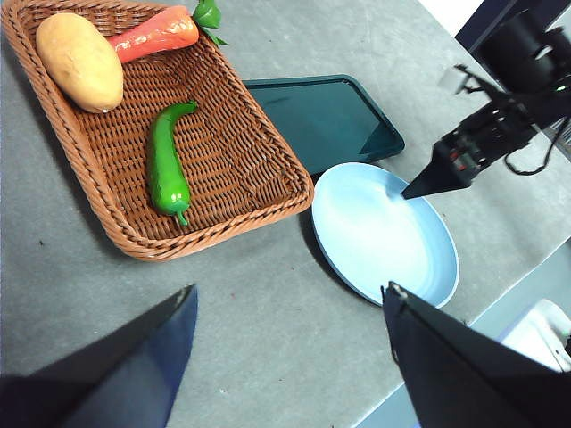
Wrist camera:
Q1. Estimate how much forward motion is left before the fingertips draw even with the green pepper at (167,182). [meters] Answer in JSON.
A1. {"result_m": 0.222}

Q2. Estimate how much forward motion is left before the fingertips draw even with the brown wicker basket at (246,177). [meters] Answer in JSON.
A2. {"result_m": 0.299}

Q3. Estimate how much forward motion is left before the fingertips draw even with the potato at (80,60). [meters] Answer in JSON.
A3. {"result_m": 0.254}

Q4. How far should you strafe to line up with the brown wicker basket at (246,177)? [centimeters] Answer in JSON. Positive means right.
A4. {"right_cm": -4.8}

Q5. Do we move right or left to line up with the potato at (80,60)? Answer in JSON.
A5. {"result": "left"}

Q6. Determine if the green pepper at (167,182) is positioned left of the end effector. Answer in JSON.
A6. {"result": true}

